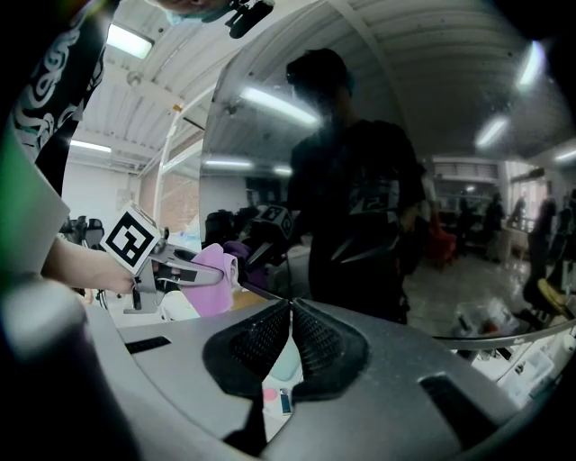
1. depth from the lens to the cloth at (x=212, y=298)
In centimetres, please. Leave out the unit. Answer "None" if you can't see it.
20.4
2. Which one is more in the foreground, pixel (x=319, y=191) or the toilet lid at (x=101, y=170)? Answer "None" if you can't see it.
None
